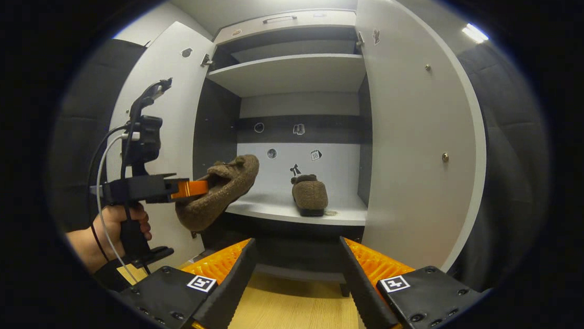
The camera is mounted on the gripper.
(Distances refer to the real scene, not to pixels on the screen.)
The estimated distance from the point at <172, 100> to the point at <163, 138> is twelve centimetres.
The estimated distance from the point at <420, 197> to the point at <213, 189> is thirty-six centimetres.
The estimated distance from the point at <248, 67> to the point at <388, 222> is fifty-eight centimetres.
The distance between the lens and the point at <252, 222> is sixty-eight centimetres.
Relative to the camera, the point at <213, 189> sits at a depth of thirty-three centimetres.
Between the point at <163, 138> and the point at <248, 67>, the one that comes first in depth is the point at <163, 138>.
